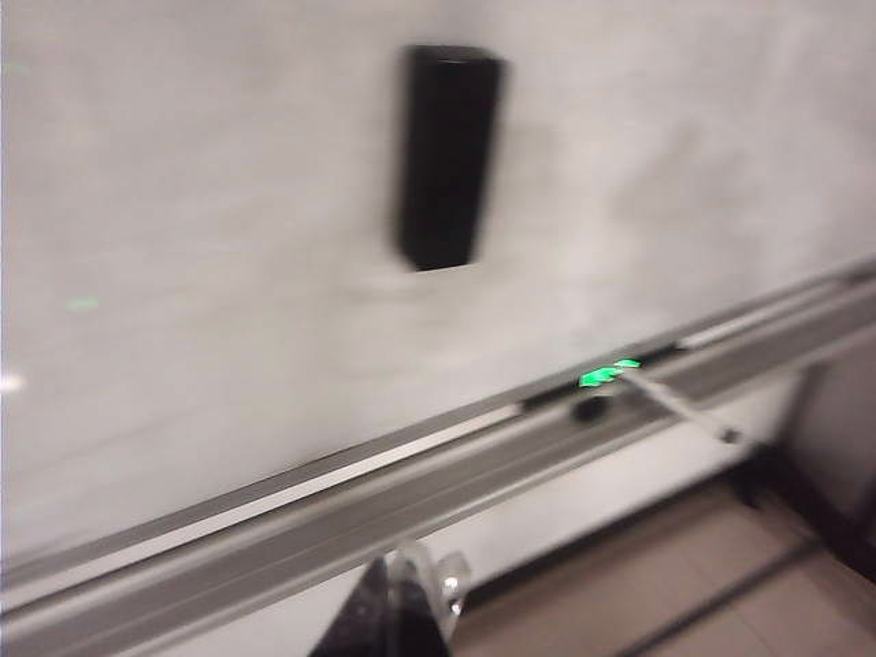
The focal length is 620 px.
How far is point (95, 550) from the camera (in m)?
0.431
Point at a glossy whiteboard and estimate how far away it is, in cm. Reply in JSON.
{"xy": [207, 205], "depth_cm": 33.0}
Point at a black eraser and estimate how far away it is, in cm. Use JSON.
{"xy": [451, 156], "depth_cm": 33.9}
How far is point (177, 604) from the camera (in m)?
0.437
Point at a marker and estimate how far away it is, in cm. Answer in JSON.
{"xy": [671, 405], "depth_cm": 56.3}
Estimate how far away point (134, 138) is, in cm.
29.4
